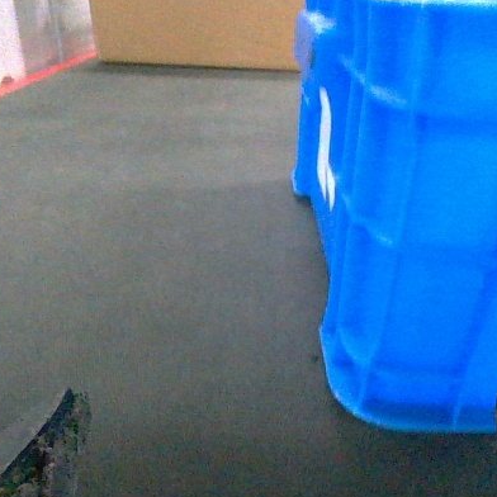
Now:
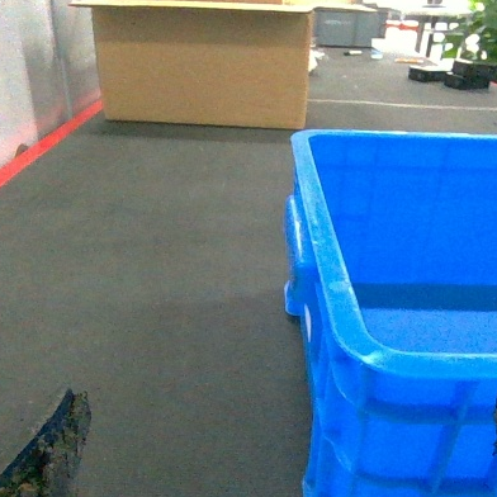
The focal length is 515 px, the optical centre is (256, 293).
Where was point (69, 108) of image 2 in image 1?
[60, 53]
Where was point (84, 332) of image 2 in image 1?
[62, 209]
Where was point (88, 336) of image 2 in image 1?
[66, 212]
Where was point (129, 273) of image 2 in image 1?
[117, 166]
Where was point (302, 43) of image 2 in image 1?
out of view
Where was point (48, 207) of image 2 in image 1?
[32, 118]
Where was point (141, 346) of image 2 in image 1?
[127, 221]
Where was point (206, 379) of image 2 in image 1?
[201, 248]
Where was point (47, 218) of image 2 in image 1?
[29, 126]
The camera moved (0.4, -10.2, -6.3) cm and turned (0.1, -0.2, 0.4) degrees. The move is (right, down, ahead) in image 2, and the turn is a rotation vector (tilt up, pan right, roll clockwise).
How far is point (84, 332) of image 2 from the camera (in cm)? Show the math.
Match in image 1: (62, 209)
Lens distortion: small
Corrected for the turn = (62, 209) rotated by (-0.1, 0.2, -0.4) degrees = (64, 211)
Shift in y = 211 - 332 = -121 px
Pixels from centre = 211 - 293 = -82 px
Depth = (focal length · move down - pixels from centre · move ahead) / shift = (515 · (-10.2) - (-82) · (-6.3)) / (-121) = (-5253 - 516.6) / (-121) = -5769.6 / (-121) = 47.7 cm
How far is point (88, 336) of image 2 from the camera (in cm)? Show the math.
Match in image 1: (66, 212)
Lens distortion: small
Corrected for the turn = (66, 212) rotated by (-0.1, 0.2, -0.4) degrees = (68, 214)
Shift in y = 214 - 336 = -122 px
Pixels from centre = 214 - 293 = -79 px
Depth = (focal length · move down - pixels from centre · move ahead) / shift = (515 · (-10.2) - (-79) · (-6.3)) / (-122) = (-5253 - 497.7) / (-122) = -5750.7 / (-122) = 47.1 cm
